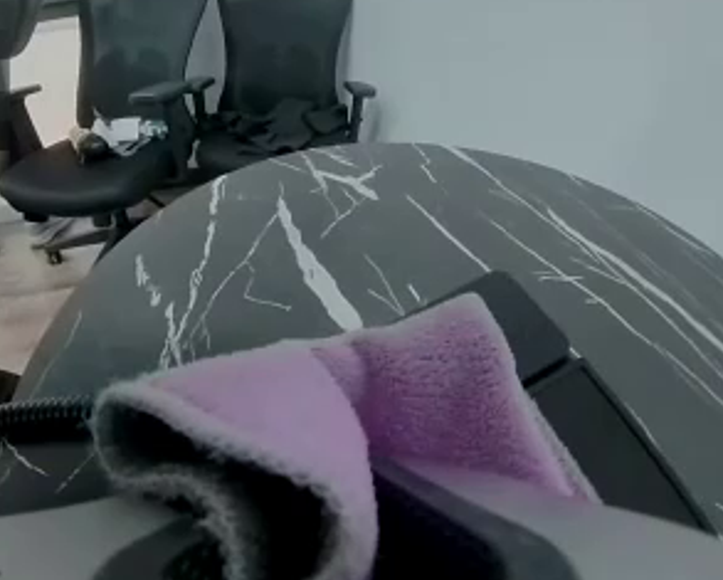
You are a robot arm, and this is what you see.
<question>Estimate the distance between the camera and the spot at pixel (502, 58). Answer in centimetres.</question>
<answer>74.4</answer>
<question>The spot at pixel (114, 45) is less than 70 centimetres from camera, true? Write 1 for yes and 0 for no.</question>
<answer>0</answer>
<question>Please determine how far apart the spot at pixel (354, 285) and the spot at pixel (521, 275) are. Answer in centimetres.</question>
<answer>15.5</answer>
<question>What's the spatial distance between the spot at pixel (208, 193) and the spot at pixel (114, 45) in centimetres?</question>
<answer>116.9</answer>
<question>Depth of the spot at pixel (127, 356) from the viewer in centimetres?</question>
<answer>20.4</answer>
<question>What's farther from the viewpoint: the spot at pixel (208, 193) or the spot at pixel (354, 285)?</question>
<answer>spot at pixel (208, 193)</answer>
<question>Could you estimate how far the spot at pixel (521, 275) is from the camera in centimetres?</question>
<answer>32.3</answer>
